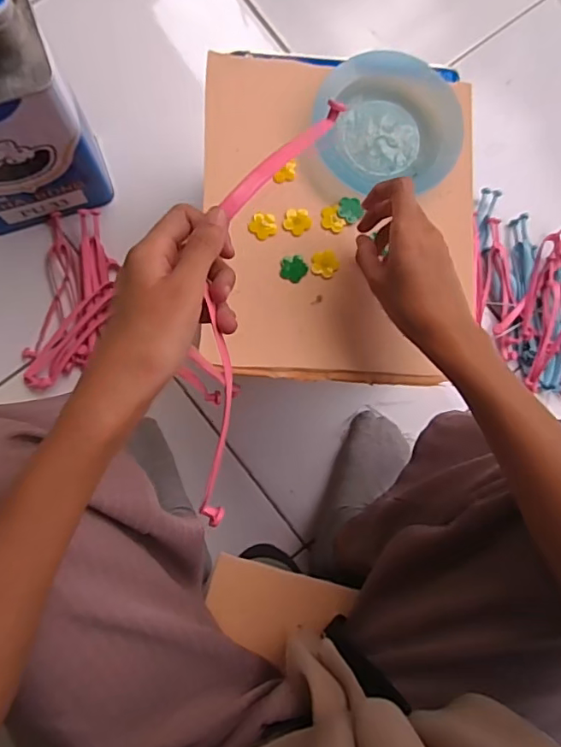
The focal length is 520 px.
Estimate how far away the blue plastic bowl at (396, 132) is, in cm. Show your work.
Edge pixels: (313, 121), (463, 121)
Real span ≈ 13.1 cm
Span in the image = 463 − 313 = 150 px
Depth = focal length × real span / span in the image = 520 × 13.1 / 150 = 45.4 cm
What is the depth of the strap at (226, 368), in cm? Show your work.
Edge pixels: (332, 100), (204, 517)
Real span ≈ 25.3 cm
Span in the image = √((332 − 204)² + (517 − 100)²) = 436 px
Depth = focal length × real span / span in the image = 520 × 25.3 / 436 = 30.2 cm
